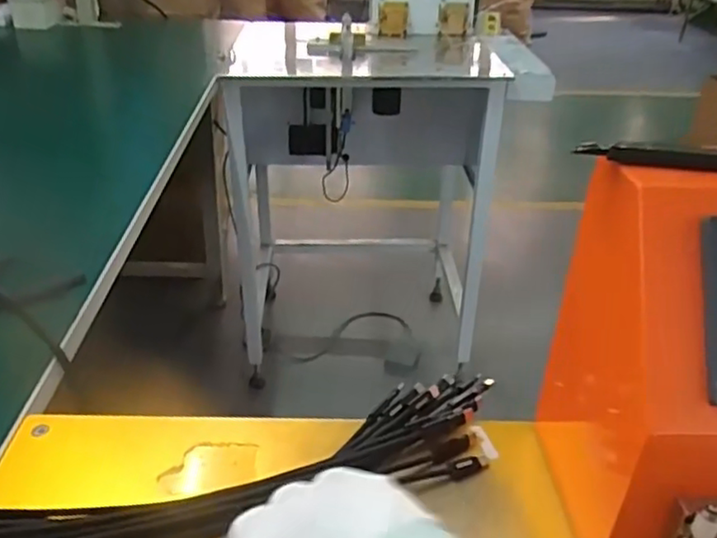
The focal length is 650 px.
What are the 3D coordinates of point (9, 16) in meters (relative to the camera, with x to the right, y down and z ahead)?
(-0.709, -0.514, 1.316)

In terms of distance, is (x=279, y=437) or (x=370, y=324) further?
(x=370, y=324)

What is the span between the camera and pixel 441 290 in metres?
1.81

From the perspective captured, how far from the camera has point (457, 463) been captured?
40.2cm

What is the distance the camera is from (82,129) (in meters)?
1.48

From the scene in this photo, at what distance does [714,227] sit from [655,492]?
0.13m

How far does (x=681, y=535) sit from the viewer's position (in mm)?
309

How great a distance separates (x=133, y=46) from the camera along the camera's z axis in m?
1.50

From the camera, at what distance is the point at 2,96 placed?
1.43 meters

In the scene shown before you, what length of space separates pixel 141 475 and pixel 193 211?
4.217 ft

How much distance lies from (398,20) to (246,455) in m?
1.16

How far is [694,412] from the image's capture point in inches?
11.35

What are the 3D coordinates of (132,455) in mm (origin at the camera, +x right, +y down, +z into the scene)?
(-139, 115, 399)

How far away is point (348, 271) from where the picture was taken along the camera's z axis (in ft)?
5.83

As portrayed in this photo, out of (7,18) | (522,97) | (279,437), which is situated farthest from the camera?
(7,18)

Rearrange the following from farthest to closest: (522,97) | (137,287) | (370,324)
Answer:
(370,324)
(137,287)
(522,97)

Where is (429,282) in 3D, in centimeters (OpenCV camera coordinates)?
(19.9, 3.8, 182.2)

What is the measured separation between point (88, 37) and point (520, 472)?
1373 mm

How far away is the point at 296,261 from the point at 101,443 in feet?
4.51

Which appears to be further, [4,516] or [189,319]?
[189,319]

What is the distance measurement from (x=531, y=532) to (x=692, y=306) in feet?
0.52

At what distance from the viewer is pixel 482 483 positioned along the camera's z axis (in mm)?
398

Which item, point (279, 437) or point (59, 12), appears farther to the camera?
point (59, 12)
